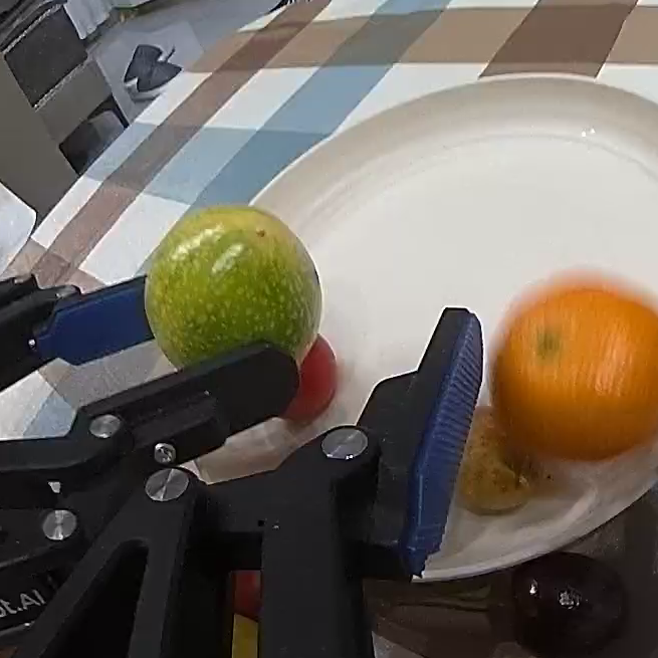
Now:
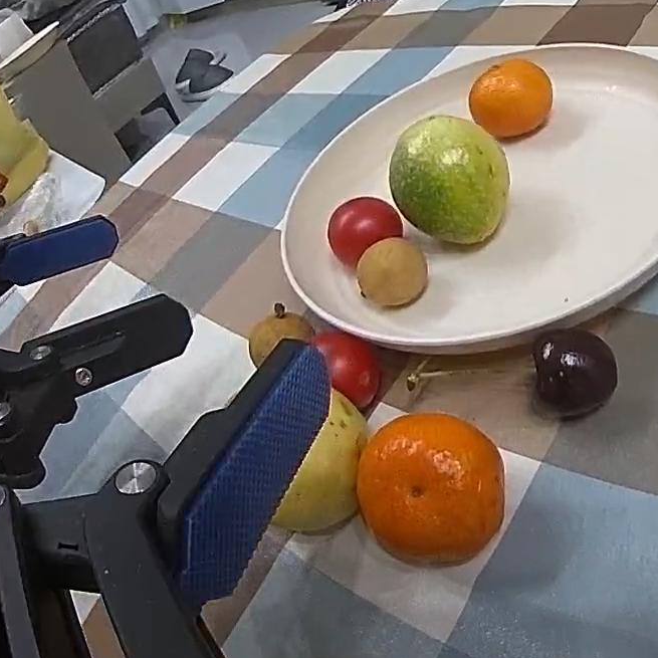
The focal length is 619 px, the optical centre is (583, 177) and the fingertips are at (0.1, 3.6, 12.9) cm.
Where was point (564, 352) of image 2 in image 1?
[557, 589]
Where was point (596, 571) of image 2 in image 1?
out of view
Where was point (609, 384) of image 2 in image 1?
[619, 617]
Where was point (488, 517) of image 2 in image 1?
out of view
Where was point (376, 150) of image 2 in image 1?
[307, 213]
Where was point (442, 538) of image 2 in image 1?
out of view
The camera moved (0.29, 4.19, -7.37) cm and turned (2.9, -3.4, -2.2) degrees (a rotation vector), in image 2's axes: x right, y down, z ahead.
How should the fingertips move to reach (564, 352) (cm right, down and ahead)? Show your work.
Match in image 1: (557, 589)
Lens distortion: too large to triangulate
Depth by eye ≈ 17.8 cm
Right of the camera ≈ -0.6 cm
Down from the camera ≈ 5.2 cm
Offset = (right, down, depth) - fingertips = (-0.6, 5.2, 17.8) - (0.1, 3.6, 12.9) = (-0.7, 1.6, 4.9) cm
Would closing now pinch that exact spot? no
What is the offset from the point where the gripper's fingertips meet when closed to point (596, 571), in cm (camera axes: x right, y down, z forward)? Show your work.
Match in image 1: out of view, so can't triangulate
Depth by eye ≈ 14.3 cm
Right of the camera ≈ 0.3 cm
Down from the camera ≈ 10.7 cm
Offset = (right, down, depth) - fingertips = (0.3, 10.7, 14.3) - (0.1, 3.6, 12.9) = (0.2, 7.1, 1.4) cm
Would closing now pinch that exact spot? no
